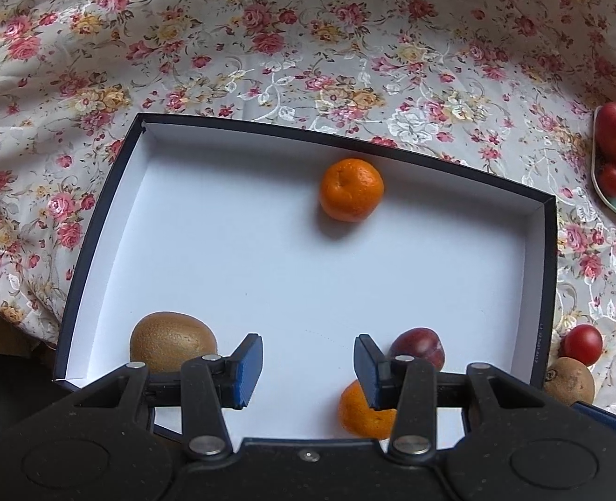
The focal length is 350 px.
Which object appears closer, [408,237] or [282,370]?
[282,370]

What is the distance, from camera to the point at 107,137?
0.913ft

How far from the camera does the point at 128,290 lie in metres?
0.238

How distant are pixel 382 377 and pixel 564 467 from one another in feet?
0.211

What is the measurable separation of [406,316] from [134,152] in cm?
23.6

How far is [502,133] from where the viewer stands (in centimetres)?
27.0

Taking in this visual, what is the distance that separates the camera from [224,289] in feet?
0.770

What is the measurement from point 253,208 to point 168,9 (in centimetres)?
20.5

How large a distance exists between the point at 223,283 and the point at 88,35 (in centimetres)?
23.9

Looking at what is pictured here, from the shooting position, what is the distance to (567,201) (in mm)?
246

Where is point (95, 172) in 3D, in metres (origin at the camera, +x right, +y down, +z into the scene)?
(-0.193, -0.072, 0.270)

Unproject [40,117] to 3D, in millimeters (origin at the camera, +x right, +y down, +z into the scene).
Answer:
(-237, -120, 225)

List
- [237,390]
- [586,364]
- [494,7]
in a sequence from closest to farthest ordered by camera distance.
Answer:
[237,390] < [586,364] < [494,7]

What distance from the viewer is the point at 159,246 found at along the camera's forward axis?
0.806 feet

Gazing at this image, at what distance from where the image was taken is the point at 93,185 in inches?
10.53

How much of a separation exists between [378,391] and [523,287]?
0.612 feet

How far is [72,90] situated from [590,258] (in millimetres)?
488

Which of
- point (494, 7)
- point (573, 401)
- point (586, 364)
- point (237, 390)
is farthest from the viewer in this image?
point (494, 7)

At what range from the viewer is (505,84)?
11.31 inches

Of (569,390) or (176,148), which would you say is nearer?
(569,390)

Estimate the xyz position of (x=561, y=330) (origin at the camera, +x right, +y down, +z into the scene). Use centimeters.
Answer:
(20.0, 6.2, 21.6)

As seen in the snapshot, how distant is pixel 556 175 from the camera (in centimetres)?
25.6

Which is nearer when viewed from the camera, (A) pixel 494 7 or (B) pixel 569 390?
(B) pixel 569 390
